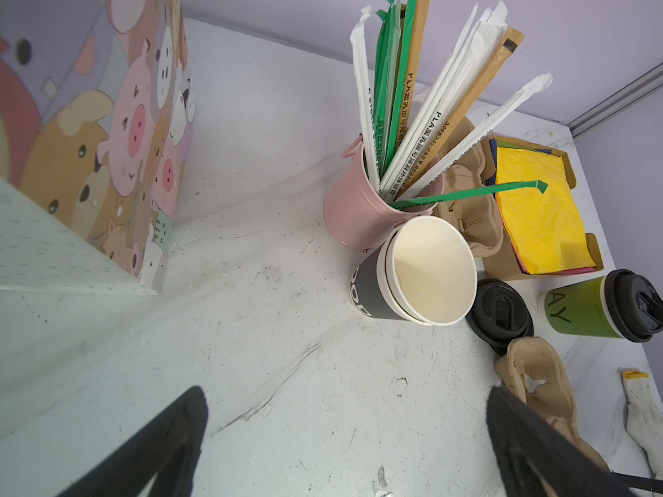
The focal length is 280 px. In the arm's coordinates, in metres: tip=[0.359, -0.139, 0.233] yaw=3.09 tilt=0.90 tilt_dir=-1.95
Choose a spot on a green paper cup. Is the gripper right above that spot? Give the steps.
Green paper cup: at (613, 306)
Where the gripper would land: (270, 375)
Offset right in the image ≈ 0.404 m
Offset up in the image ≈ 0.072 m
Image right, in the arm's axes = (cos(yaw), sin(yaw)) = (cos(3.09), sin(3.09)) = (-0.999, 0.052)
Image up, in the arm's axes = (-sin(yaw), cos(yaw)) = (-0.052, -0.999)
Move = offset right × image right + offset up × image up = 0.404 × (-0.999, 0.052) + 0.072 × (-0.052, -0.999) = (-0.407, -0.051) m
New position = tip + move = (0.359, -0.139) + (-0.407, -0.051) = (-0.048, -0.190) m
Length of the move = √((-0.407)² + (-0.051)²) = 0.410 m
Lined up (within 0.02 m)? 0.410 ≥ 0.02, so no
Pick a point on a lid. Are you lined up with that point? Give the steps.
Lid: at (638, 311)
Where the gripper would land: (270, 375)
Offset right in the image ≈ 0.425 m
Offset up in the image ≈ 0.065 m
Image right, in the arm's axes = (cos(yaw), sin(yaw)) = (cos(3.09), sin(3.09)) = (-0.999, 0.052)
Image up, in the arm's axes = (-sin(yaw), cos(yaw)) = (-0.052, -0.999)
Move = offset right × image right + offset up × image up = 0.425 × (-0.999, 0.052) + 0.065 × (-0.052, -0.999) = (-0.428, -0.043) m
New position = tip + move = (0.359, -0.139) + (-0.428, -0.043) = (-0.069, -0.182) m
Length of the move = √((-0.428)² + (-0.043)²) = 0.430 m
Lined up (within 0.02 m)? 0.430 ≥ 0.02, so no
